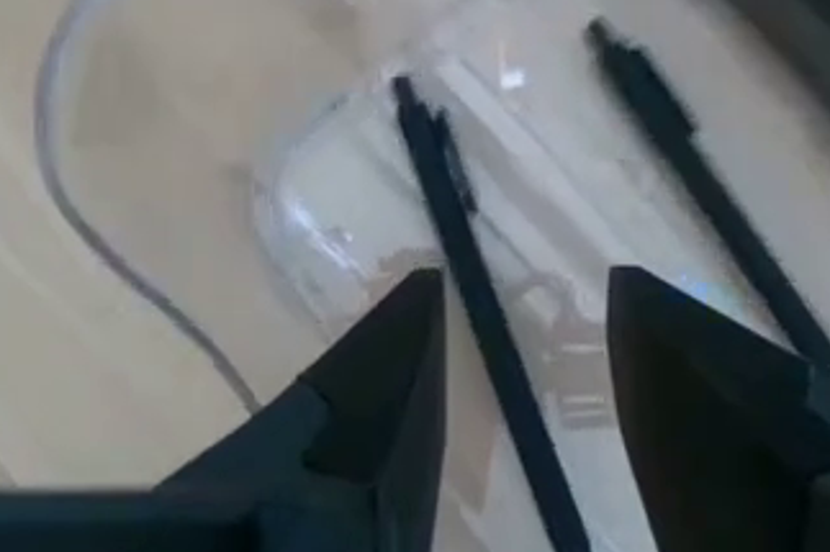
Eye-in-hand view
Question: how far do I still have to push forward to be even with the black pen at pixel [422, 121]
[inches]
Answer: 5 inches

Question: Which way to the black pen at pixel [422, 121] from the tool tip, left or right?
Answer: left

